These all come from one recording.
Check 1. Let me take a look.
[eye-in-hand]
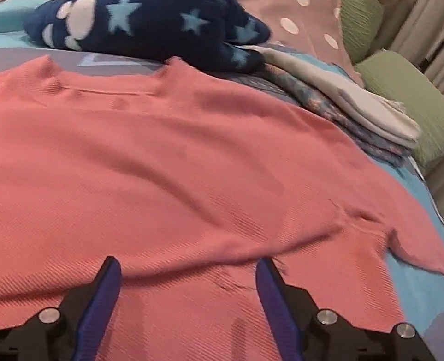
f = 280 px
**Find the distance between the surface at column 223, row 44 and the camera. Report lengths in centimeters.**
The surface at column 223, row 44 appears at a camera distance of 28 cm.

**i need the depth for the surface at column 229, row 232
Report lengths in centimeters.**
Looking through the camera, the surface at column 229, row 232 is about 17 cm away.

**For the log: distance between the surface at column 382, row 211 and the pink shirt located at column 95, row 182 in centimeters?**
Straight-line distance, the surface at column 382, row 211 to the pink shirt located at column 95, row 182: 27 cm.

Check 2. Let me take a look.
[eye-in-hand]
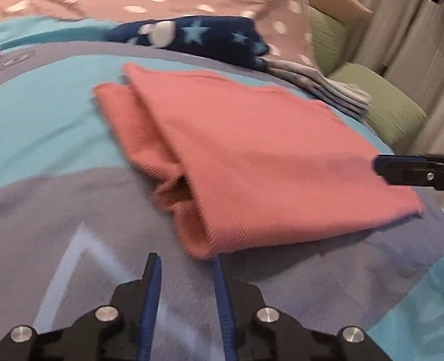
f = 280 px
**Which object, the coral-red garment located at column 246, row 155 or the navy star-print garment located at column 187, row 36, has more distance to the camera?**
Of the coral-red garment located at column 246, row 155 and the navy star-print garment located at column 187, row 36, the more remote from the camera is the navy star-print garment.

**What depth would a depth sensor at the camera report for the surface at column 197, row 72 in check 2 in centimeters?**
As far as I can tell, the surface at column 197, row 72 in check 2 is 36 cm from the camera.

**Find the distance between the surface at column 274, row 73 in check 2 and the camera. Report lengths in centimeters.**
Along the camera's viewing axis, the surface at column 274, row 73 in check 2 is 64 cm out.

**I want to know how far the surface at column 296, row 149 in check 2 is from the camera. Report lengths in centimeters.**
In camera coordinates, the surface at column 296, row 149 in check 2 has a depth of 28 cm.

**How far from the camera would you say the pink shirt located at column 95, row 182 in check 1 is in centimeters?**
The pink shirt located at column 95, row 182 in check 1 sits 15 cm from the camera.

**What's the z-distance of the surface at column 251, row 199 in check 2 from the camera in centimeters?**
The camera sees the surface at column 251, row 199 in check 2 at a depth of 18 cm.

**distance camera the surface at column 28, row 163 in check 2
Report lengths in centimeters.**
The z-distance from the camera to the surface at column 28, row 163 in check 2 is 18 cm.

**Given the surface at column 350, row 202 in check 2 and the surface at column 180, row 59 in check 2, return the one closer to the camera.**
Of the surface at column 350, row 202 in check 2 and the surface at column 180, row 59 in check 2, nearest the camera position is the surface at column 350, row 202 in check 2.

